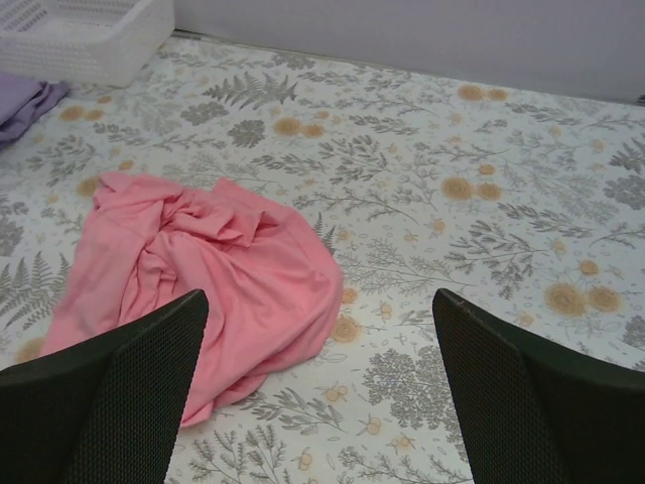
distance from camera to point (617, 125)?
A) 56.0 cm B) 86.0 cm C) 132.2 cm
A) 56.0 cm
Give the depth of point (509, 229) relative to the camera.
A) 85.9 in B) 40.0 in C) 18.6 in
C) 18.6 in
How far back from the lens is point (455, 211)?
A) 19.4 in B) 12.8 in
A) 19.4 in
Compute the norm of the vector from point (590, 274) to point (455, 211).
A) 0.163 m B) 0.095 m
A) 0.163 m
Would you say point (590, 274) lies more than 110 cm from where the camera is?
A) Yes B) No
B) No
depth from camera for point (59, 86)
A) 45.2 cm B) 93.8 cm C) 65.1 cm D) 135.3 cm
C) 65.1 cm
